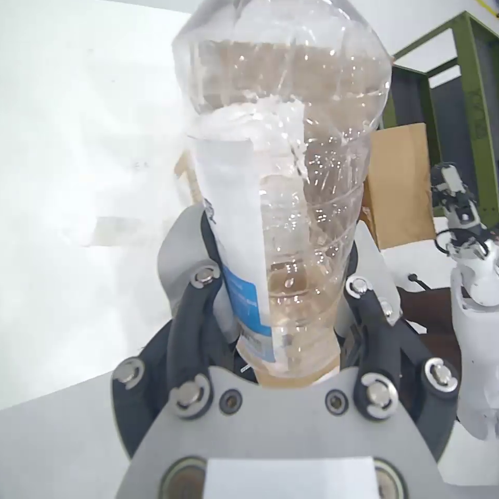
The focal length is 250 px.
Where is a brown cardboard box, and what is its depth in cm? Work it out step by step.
Location: (396, 211)
Endpoints: (390, 128), (399, 244)
Apparent span = √((399 − 390)² + (244 − 128)²) = 116 px
True span ≈ 22.6 cm
Depth = focal length × true span ÷ apparent span = 250 × 22.6 ÷ 116 = 48.7 cm
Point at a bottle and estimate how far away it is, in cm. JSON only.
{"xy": [285, 75], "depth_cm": 6.0}
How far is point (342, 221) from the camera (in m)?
0.09
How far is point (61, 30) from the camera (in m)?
0.34
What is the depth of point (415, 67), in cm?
199.4
